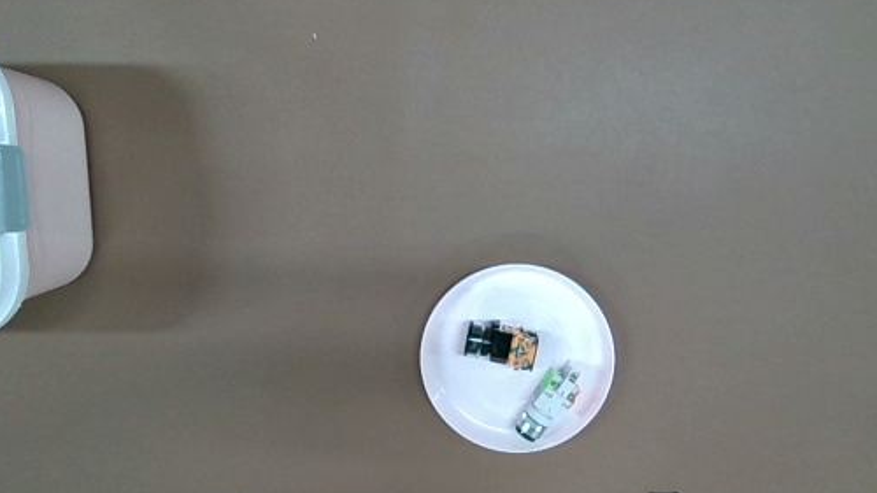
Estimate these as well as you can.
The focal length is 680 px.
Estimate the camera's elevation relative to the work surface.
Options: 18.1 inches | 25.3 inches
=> 25.3 inches
